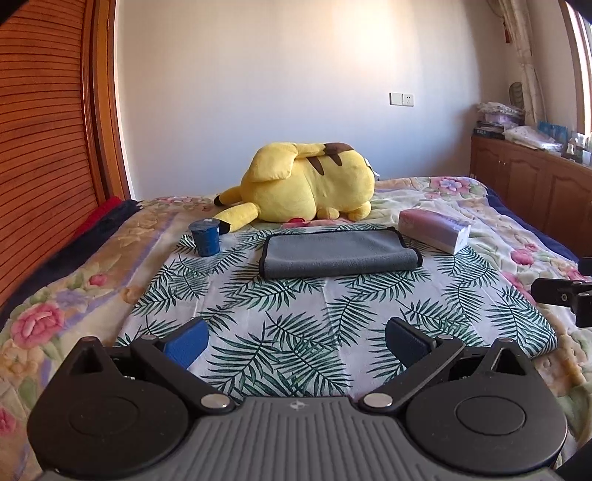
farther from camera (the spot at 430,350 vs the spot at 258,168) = The spot at 258,168.
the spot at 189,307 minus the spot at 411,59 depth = -94.9 cm.
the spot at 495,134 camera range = 133.1 cm.
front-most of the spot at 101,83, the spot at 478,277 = The spot at 478,277.
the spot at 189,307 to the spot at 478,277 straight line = 50.9 cm.
